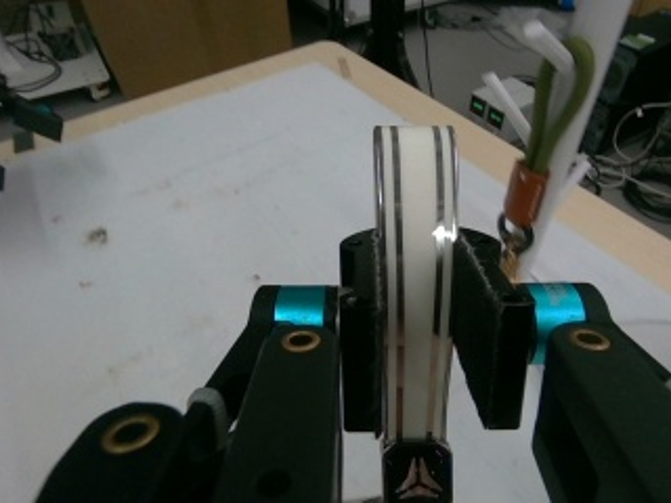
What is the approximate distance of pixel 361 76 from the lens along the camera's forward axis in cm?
63.6

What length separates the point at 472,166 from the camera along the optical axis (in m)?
0.455

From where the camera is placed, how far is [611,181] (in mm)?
1366

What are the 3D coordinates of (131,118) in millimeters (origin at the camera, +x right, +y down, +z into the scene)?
(-250, -164, 577)

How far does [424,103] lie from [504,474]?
45.2 centimetres

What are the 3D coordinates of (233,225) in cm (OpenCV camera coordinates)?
(-9.0, -2.4, 41.7)

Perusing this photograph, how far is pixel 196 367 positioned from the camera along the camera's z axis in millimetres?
320

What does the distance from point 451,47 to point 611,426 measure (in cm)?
232.6

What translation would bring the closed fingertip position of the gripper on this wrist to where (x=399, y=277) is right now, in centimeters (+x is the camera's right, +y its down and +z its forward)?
(-0.4, -0.1, -2.1)

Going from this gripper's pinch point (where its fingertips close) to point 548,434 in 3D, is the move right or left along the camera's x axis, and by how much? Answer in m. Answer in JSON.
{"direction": "right", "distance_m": 0.017}

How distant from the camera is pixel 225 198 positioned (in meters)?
0.443

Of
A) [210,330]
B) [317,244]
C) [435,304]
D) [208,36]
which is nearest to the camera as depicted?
[435,304]

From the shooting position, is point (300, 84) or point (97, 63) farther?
point (97, 63)

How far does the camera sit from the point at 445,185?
0.289 feet

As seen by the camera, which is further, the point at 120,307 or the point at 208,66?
the point at 208,66

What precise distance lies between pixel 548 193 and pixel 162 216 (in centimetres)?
33.3

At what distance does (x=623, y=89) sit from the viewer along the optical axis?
4.225ft

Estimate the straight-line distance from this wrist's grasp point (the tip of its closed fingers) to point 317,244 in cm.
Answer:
28.4

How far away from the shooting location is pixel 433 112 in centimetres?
56.2

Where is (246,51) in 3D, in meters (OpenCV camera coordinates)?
(-0.364, -0.827, 1.906)

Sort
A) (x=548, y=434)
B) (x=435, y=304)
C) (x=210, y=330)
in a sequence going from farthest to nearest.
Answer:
1. (x=210, y=330)
2. (x=435, y=304)
3. (x=548, y=434)

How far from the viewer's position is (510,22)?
2.271 m

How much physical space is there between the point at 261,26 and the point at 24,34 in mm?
998

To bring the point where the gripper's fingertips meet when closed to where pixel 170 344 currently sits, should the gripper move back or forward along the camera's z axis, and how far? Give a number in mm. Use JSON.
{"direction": "forward", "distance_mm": 222}

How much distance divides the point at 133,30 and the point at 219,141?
1.458 m

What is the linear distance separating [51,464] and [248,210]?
0.237m

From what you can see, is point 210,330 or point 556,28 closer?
point 210,330
